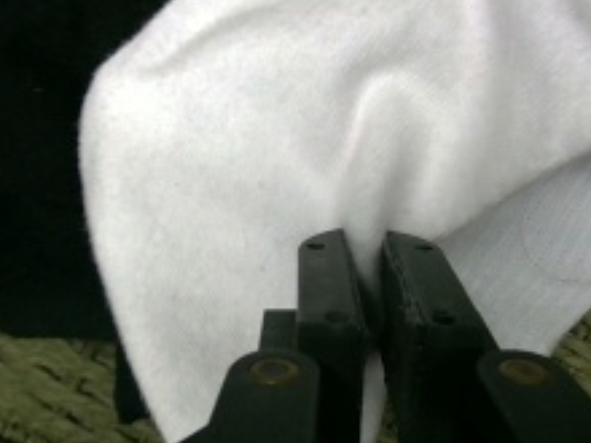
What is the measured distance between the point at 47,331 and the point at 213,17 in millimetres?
79

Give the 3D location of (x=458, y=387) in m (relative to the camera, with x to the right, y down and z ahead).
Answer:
(0.022, 0.022, 0.076)

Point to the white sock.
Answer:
(390,95)

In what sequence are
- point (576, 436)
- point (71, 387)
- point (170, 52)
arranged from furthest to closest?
point (71, 387) → point (170, 52) → point (576, 436)

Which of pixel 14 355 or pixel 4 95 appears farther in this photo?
pixel 14 355

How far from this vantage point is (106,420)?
6.18 inches

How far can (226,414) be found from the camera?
6.4 centimetres

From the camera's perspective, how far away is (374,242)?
0.10 metres

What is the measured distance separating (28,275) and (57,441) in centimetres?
5.7

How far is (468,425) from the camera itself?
0.07 metres

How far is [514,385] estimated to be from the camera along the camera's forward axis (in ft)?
0.22

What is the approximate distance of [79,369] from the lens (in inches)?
6.16

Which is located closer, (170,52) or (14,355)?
(170,52)

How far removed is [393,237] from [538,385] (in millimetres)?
40

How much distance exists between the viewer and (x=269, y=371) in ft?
0.24

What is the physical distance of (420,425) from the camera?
0.255 ft

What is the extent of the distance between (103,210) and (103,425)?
0.08 meters

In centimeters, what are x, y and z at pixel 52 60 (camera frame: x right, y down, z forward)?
(-5.0, -3.3, 12.3)
